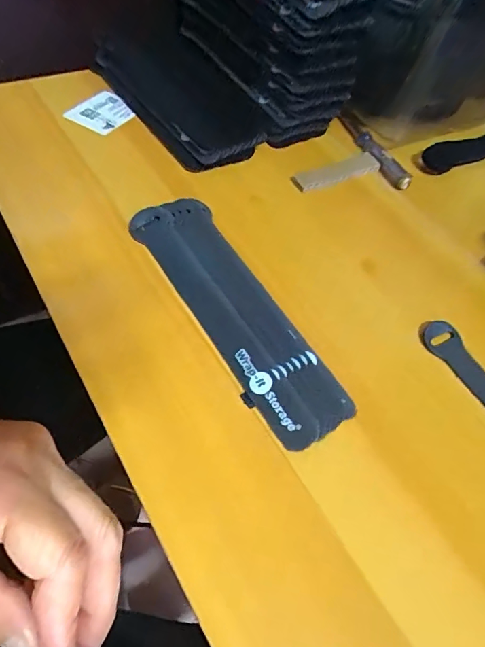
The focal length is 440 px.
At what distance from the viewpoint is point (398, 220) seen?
1.185ft

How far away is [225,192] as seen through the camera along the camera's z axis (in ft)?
1.203

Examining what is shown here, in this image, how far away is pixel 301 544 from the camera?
8.67 inches

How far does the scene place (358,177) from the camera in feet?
1.306

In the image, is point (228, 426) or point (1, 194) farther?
point (1, 194)

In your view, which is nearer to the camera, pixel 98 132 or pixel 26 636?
pixel 26 636

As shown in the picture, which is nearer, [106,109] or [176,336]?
[176,336]

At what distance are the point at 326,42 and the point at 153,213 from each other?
0.211 metres

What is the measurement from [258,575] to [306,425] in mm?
77

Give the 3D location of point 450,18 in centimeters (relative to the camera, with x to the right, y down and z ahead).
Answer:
(16.4, -24.0, 34.8)

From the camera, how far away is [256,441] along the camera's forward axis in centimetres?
24.2

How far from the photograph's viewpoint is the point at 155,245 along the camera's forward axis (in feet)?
1.040

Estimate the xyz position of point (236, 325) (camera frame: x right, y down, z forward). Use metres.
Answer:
(-0.004, 0.001, 0.281)

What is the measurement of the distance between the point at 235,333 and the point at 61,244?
0.139 meters

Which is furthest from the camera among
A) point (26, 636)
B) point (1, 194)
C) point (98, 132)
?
point (98, 132)

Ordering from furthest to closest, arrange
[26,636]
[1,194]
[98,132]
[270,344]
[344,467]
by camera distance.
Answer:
[98,132] > [1,194] > [270,344] > [344,467] > [26,636]

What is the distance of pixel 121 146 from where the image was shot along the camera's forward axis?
38.4 centimetres

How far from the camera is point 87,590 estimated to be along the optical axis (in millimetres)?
164

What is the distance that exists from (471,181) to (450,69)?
0.106 meters

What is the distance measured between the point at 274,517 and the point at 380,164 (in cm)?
32.4

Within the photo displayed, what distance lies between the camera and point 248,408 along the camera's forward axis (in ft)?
0.829

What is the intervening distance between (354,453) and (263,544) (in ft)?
0.228

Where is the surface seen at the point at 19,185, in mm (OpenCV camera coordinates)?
(-171, -106, 338)
